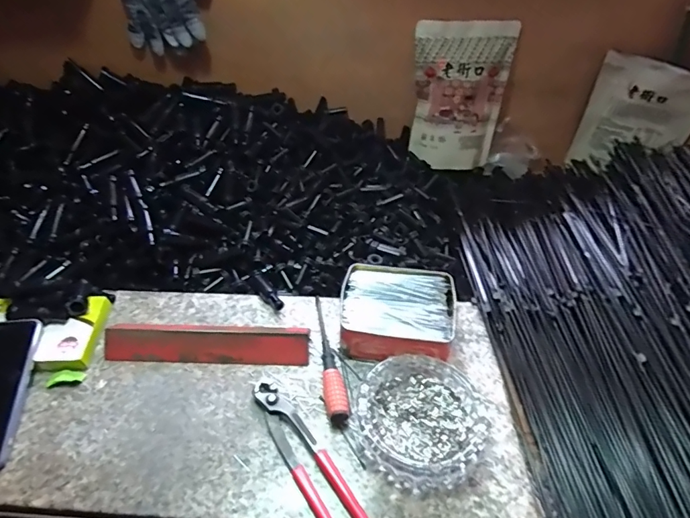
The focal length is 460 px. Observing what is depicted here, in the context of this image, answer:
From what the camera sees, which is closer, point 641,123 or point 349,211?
point 349,211

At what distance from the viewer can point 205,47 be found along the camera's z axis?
2.310ft

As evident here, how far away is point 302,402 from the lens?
480 mm

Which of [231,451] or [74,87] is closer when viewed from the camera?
[231,451]

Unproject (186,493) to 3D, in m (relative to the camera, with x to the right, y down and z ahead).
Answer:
(-0.147, 0.216, 0.414)

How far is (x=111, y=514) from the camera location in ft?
1.320

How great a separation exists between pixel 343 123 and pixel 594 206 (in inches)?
15.29

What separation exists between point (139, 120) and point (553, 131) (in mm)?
674

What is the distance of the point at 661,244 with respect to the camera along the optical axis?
0.583m

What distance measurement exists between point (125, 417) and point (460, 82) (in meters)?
0.636

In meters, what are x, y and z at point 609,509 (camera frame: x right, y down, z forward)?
(0.229, 0.219, 0.424)

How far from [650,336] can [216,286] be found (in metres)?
0.496

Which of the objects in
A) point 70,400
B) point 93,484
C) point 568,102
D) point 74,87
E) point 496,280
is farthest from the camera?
point 568,102

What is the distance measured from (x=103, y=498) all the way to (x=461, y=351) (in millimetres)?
391

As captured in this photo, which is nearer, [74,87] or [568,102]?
[74,87]

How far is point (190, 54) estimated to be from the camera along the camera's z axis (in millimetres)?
704

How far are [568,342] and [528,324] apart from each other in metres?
0.044

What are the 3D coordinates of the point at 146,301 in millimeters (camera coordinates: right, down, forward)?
(-257, 55, 575)

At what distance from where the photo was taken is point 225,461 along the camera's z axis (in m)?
0.436

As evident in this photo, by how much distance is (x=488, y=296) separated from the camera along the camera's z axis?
1.889 feet

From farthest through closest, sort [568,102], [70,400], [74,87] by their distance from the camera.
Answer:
[568,102]
[74,87]
[70,400]

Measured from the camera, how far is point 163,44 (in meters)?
0.686

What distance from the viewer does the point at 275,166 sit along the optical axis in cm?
69.8
